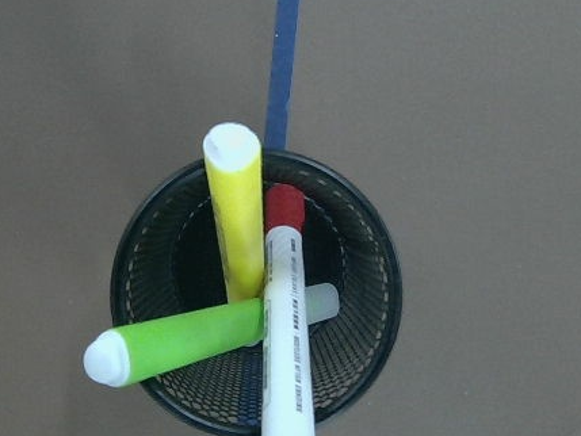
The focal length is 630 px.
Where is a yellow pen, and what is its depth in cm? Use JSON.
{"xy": [232, 146], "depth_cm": 17.2}
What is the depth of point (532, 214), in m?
0.292
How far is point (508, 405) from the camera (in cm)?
29.5
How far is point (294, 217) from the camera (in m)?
0.244
